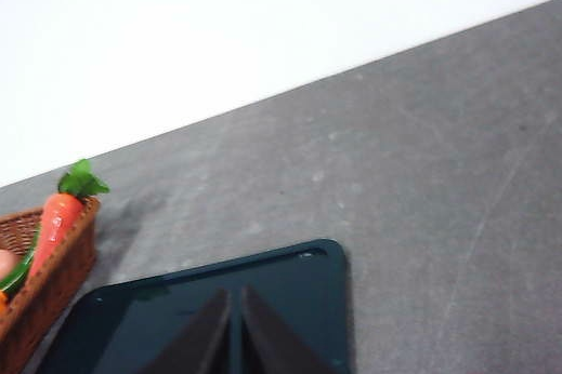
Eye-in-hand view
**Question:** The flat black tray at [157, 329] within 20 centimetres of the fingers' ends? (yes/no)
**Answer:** No

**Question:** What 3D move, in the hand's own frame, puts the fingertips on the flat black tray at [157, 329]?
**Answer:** Left 6.3 centimetres; down 18.7 centimetres; forward 23.1 centimetres

